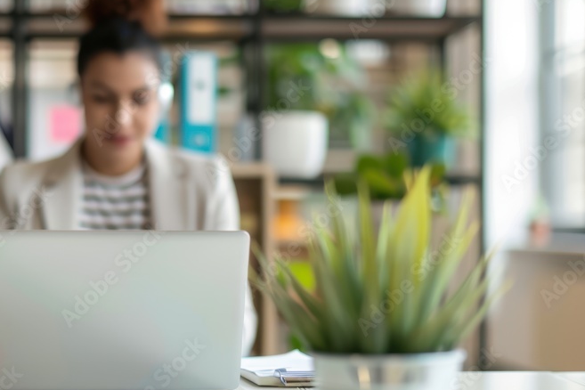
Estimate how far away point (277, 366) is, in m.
1.25
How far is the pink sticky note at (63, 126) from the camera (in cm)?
278.3
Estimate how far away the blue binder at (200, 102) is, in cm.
258.2
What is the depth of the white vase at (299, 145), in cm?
267.0
